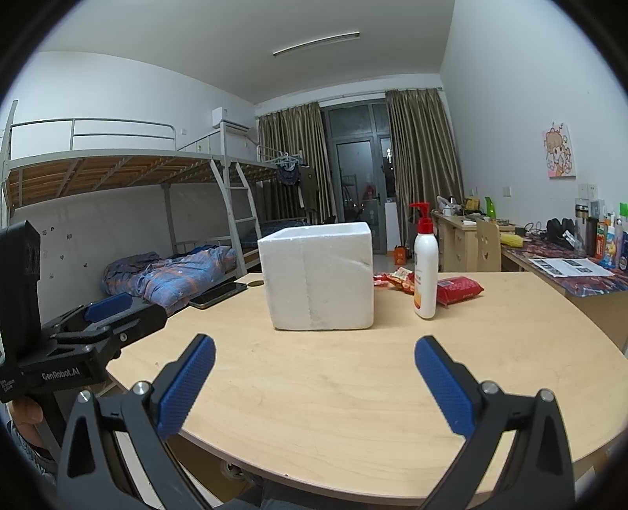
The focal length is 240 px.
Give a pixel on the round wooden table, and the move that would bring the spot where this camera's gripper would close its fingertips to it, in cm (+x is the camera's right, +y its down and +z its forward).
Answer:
(353, 385), offset (4.5, 10.3, 13.1)

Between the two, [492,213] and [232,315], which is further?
[492,213]

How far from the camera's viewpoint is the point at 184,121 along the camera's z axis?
7.895ft

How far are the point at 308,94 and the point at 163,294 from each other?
393.8cm

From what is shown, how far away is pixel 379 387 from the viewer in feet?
0.818

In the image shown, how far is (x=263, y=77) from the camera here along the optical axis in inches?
111.27

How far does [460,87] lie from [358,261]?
3.275 m

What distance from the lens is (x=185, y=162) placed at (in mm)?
1677

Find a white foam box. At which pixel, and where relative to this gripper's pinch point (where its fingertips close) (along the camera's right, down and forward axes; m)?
(318,277), offset (0.005, -0.022, 0.238)

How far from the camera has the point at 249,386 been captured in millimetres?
272

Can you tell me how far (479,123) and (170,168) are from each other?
10.208 feet

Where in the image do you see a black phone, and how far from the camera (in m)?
[218,294], 0.594 m

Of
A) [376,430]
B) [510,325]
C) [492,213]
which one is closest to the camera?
[376,430]

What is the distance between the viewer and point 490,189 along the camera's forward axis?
1925 millimetres

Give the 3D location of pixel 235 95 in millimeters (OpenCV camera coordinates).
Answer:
(-1372, -2978, 3209)

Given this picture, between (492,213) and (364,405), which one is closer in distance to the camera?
(364,405)

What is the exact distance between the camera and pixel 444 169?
3015 millimetres

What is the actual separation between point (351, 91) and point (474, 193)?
2537mm

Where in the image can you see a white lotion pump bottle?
(425,267)

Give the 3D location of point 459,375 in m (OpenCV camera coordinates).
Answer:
(0.054, 0.040, 0.072)

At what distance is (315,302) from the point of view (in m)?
0.381

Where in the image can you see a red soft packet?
[459,289]
